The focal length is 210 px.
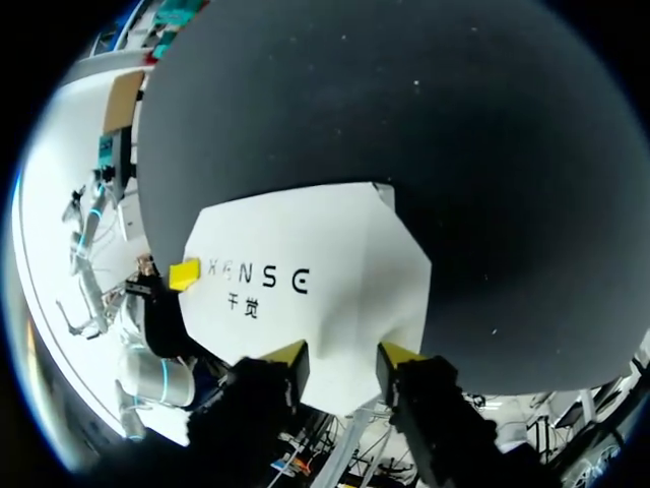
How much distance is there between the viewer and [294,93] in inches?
5.67

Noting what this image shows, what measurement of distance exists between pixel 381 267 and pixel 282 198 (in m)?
0.088

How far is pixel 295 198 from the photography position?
14.3 centimetres

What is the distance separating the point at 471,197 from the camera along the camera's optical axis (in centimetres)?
12.2

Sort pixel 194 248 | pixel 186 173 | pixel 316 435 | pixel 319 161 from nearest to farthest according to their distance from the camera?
pixel 319 161 → pixel 194 248 → pixel 186 173 → pixel 316 435

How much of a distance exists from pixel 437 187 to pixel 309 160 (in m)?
0.105

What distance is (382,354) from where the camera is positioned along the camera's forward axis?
10.5 centimetres

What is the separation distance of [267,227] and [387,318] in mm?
107

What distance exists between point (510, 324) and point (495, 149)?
0.469 ft

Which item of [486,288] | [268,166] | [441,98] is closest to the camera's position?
[441,98]

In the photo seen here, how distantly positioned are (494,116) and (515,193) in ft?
0.186

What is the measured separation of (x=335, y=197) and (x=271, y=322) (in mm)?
97

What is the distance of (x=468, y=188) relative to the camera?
4.76 inches

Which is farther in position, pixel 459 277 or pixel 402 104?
pixel 459 277

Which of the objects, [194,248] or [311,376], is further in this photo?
[194,248]

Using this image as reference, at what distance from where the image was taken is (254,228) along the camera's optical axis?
0.525 feet

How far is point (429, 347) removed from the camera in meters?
0.180

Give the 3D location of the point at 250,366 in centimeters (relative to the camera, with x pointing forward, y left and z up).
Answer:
(7.2, 3.6, -4.2)

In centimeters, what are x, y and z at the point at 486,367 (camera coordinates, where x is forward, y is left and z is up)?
(15.9, -15.1, -10.9)

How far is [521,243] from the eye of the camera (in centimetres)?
11.4

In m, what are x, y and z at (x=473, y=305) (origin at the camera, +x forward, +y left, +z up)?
(0.148, -0.110, -0.037)

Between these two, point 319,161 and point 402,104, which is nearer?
point 402,104

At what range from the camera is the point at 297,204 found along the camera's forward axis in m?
0.142
